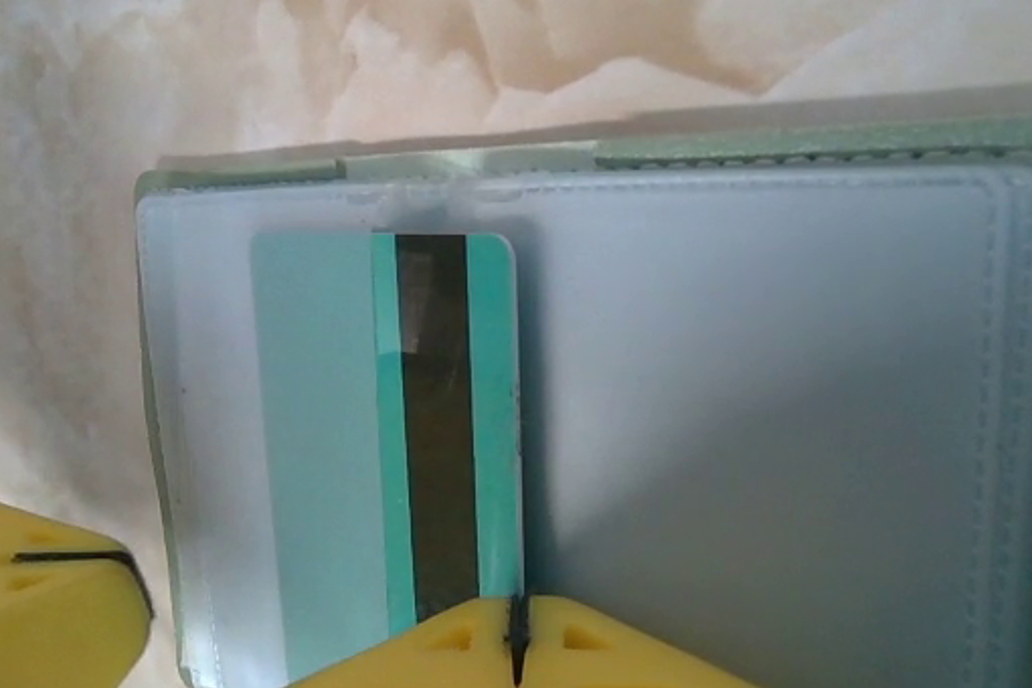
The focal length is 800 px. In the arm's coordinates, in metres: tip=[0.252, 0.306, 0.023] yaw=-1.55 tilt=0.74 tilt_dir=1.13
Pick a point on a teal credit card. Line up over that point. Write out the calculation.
Teal credit card: pixel (383, 330)
Where the gripper would land: (560, 616)
Offset right in the image ≈ -0.024 m
Offset up in the image ≈ 0.035 m
Image right, in the arm's axes = (cos(yaw), sin(yaw)) = (cos(-1.55), sin(-1.55)) = (0.021, -1.000)
Image up, in the arm's axes = (-sin(yaw), cos(yaw)) = (1.000, 0.021)
Move = offset right * image right + offset up * image up = -0.024 * (0.021, -1.000) + 0.035 * (1.000, 0.021) = (0.034, 0.025) m
Goal = tip + move = (0.252, 0.306) + (0.034, 0.025) = (0.286, 0.331) m
Length of the move = sqrt(0.034^2 + 0.025^2) = 0.042 m
Lined up already (within 0.02 m)? 0.042 >= 0.02, so no
